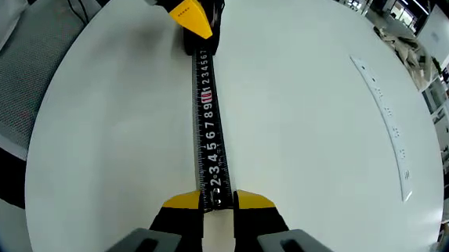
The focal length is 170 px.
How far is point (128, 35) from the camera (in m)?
0.226
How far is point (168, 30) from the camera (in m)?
0.233
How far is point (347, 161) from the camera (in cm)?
14.6
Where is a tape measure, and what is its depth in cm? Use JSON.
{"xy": [215, 190], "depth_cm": 11.2}
